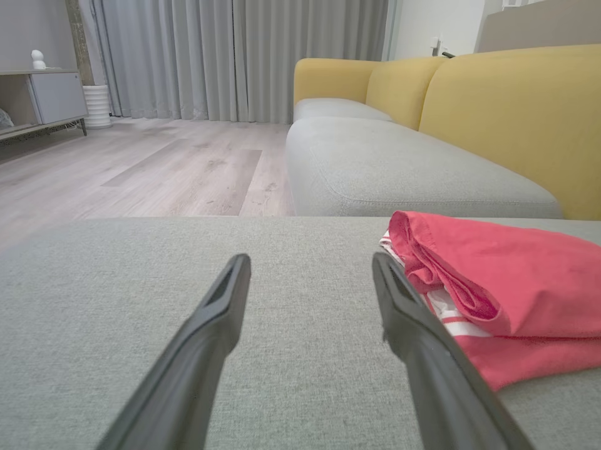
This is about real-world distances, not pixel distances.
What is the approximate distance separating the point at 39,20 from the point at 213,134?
1514 millimetres

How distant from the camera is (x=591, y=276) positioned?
21.5cm

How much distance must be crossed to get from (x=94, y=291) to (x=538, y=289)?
0.34 m

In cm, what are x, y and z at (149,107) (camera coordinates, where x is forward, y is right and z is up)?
(340.0, -164.3, 128.8)

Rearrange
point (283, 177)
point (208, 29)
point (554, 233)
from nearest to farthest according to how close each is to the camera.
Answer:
point (554, 233) < point (283, 177) < point (208, 29)

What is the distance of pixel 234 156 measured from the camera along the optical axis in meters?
2.12

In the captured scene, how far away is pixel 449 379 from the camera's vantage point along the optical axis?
0.06 m

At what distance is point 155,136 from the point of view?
2.60 meters

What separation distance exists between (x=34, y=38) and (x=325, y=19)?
2.50 meters

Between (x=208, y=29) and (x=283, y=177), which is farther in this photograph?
(x=208, y=29)

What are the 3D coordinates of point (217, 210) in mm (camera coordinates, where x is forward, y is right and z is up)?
(1309, -351, 62)

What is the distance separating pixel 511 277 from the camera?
20.9cm

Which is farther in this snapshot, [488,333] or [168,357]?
[488,333]

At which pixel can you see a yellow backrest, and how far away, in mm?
(566,119), 705 mm

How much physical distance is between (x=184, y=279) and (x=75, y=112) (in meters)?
2.79

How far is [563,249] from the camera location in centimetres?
23.9

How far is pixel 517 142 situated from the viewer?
0.86 m

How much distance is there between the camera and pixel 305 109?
6.459 feet
